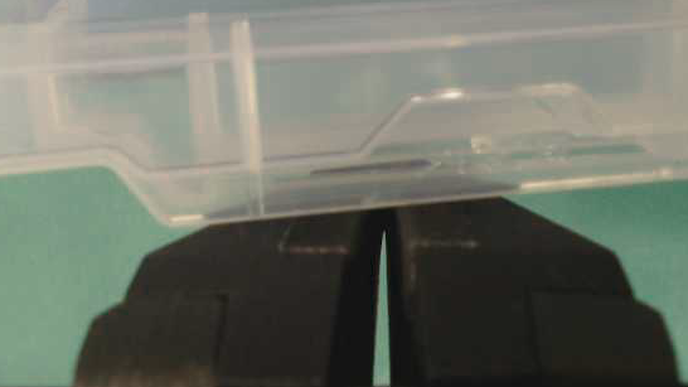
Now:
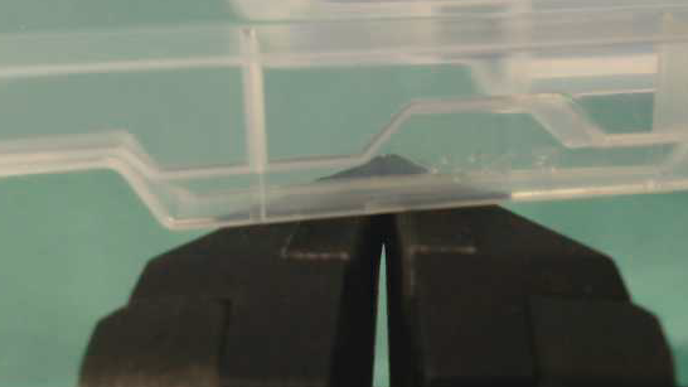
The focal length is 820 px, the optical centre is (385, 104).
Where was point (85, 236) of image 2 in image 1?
out of view
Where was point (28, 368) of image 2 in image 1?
out of view
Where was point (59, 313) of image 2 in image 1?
out of view
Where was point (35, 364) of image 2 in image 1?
out of view
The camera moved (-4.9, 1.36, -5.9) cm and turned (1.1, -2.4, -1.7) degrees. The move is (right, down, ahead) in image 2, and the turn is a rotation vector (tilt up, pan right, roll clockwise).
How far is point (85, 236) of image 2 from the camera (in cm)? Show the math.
Same point in image 1: out of view, so can't triangulate
Depth ≈ 34.1 cm
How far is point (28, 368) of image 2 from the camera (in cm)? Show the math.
Same point in image 1: out of view, so can't triangulate
Depth ≈ 35.1 cm
